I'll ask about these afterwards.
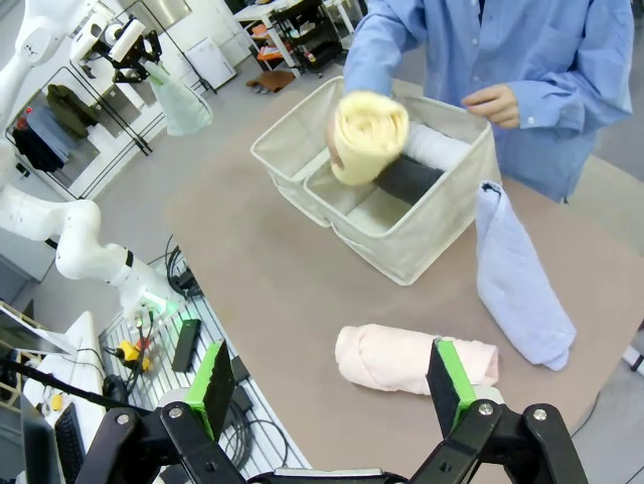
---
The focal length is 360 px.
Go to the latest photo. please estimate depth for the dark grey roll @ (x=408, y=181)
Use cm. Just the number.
62.4

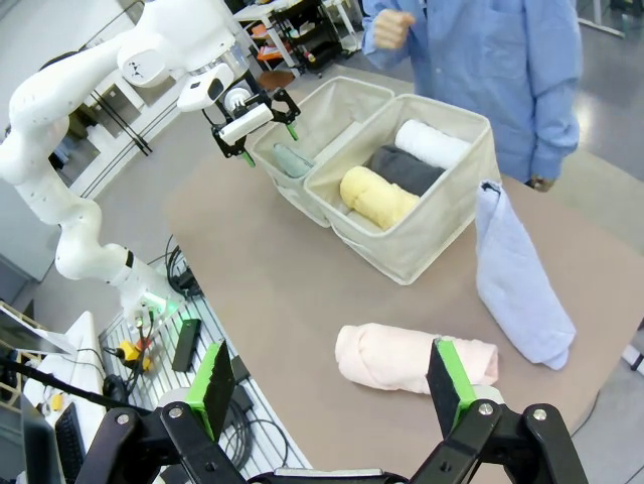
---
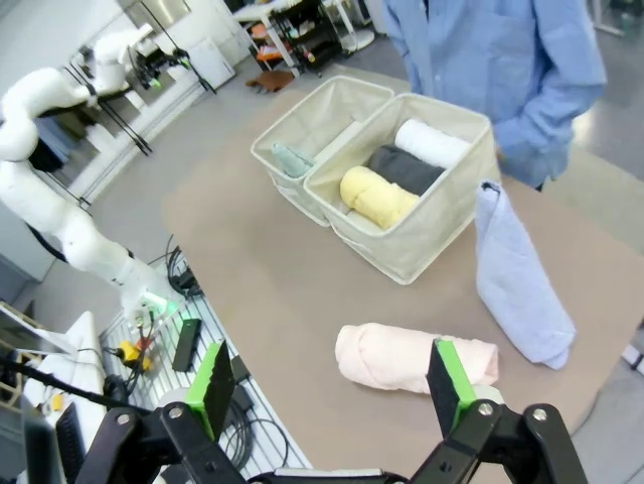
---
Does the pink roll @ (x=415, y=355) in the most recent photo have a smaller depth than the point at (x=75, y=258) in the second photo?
Yes

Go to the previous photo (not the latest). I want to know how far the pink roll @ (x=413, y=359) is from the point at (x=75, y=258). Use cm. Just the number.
80.7

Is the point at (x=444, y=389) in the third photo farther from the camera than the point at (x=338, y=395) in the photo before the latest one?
No

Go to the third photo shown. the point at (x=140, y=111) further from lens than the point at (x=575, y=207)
Yes

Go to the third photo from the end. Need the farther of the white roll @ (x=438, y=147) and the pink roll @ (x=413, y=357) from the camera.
white roll

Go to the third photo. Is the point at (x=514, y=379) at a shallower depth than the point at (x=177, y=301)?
Yes

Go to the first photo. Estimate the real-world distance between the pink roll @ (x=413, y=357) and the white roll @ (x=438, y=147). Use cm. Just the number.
34.9

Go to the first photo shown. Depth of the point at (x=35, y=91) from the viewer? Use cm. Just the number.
280.6

